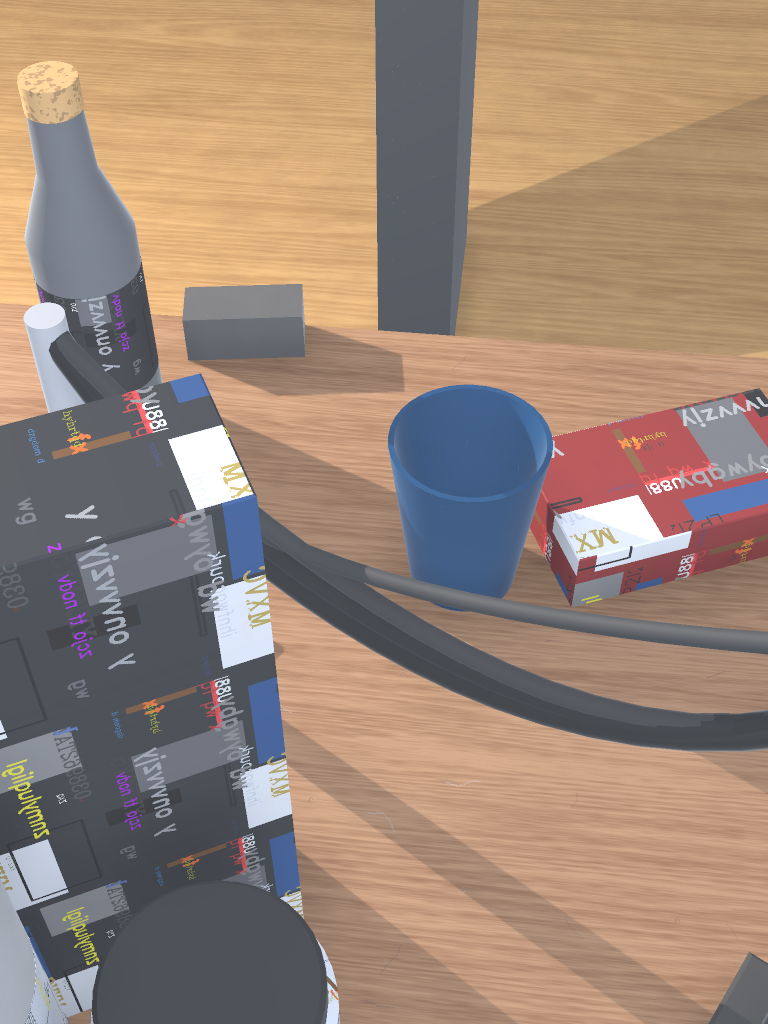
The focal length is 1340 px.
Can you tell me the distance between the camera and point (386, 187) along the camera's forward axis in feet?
5.78

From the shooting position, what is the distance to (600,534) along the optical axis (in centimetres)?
71.2

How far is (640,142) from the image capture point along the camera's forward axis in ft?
8.24

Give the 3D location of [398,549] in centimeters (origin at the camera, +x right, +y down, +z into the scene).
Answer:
(0.8, 2.1, 75.9)

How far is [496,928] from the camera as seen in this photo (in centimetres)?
60.9

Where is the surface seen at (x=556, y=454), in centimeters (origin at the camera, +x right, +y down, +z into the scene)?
(9.7, -3.2, 75.2)

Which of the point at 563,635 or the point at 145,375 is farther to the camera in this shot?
the point at 145,375

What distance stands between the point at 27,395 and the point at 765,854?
515mm

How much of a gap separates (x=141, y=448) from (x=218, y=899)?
172 mm

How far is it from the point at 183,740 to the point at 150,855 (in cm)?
7.2

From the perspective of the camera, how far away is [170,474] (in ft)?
1.30

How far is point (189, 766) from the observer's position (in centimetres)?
47.8

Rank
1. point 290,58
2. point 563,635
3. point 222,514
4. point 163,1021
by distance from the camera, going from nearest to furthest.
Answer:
1. point 222,514
2. point 163,1021
3. point 563,635
4. point 290,58

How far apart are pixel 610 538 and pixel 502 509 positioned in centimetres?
8.5

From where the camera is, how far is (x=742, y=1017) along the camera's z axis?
56.6 cm

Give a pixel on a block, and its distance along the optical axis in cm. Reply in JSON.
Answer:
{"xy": [244, 322], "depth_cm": 84.4}

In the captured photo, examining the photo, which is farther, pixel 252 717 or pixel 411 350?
pixel 411 350

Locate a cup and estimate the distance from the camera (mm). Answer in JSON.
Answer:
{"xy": [468, 462], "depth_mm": 730}

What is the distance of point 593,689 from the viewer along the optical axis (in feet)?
2.28
